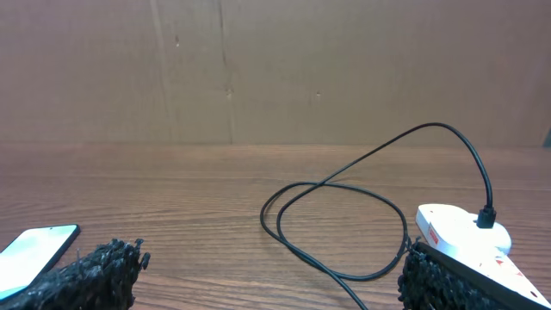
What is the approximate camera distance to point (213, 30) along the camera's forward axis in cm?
53.5

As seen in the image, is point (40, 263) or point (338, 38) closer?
point (40, 263)

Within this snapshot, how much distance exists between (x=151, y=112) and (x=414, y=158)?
22.06 inches

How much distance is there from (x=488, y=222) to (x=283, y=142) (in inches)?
15.64

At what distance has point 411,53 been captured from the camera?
0.516 meters

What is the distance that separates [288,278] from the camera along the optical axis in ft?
1.002

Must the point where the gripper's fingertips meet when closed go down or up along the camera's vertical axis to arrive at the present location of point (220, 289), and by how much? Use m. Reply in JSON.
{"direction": "down", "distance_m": 0.110}

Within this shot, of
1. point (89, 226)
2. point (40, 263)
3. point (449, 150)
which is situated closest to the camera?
point (40, 263)

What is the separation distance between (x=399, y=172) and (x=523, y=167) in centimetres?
22.3

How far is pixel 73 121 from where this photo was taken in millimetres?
652

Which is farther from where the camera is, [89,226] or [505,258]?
[89,226]

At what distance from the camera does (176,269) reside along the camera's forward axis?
32.1 cm

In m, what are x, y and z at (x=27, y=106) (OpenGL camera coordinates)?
(-0.576, 0.112, -0.646)

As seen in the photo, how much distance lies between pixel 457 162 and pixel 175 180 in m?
0.520

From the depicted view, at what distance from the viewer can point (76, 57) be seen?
585mm

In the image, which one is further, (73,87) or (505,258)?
(73,87)

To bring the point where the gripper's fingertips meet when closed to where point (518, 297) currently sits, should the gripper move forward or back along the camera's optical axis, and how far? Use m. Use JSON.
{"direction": "back", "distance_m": 0.035}

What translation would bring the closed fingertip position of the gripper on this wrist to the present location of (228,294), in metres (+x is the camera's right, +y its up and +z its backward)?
(-0.047, -0.112, -0.197)

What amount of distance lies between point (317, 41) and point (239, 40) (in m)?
0.148

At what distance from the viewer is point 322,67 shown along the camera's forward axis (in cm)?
54.4

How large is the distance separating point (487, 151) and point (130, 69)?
0.751 meters

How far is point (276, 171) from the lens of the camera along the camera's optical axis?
20.18 inches

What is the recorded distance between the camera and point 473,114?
55.2 centimetres

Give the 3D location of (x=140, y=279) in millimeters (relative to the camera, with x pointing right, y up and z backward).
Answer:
(-148, -141, -311)

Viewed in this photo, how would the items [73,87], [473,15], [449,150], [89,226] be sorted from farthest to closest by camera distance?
[73,87], [449,150], [473,15], [89,226]

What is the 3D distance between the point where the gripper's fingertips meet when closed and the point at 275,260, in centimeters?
25.2

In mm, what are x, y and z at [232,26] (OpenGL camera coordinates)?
(-76, 243, -528)
